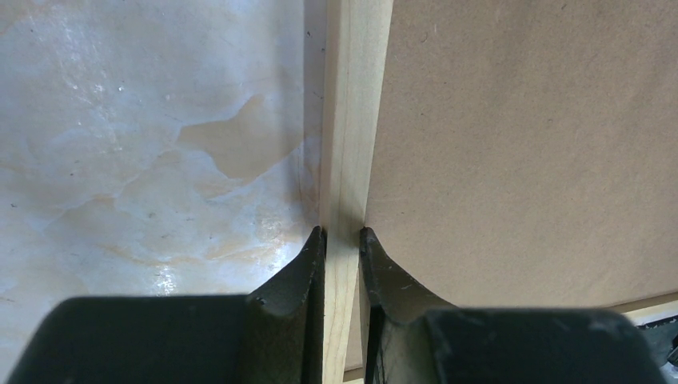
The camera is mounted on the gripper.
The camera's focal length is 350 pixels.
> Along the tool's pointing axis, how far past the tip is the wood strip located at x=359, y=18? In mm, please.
24
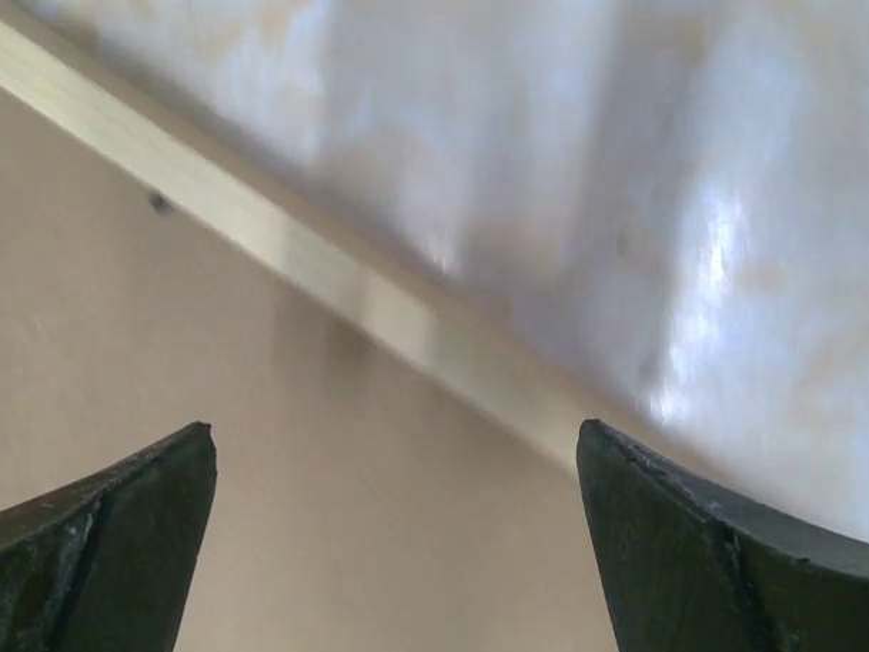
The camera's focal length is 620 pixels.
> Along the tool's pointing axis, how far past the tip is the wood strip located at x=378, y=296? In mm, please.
40
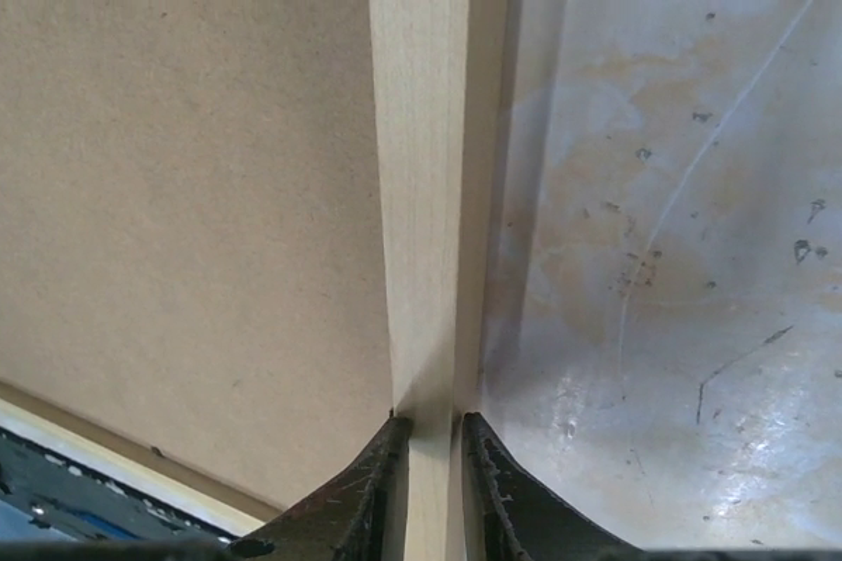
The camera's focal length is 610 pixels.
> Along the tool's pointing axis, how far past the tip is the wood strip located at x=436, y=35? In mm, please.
12
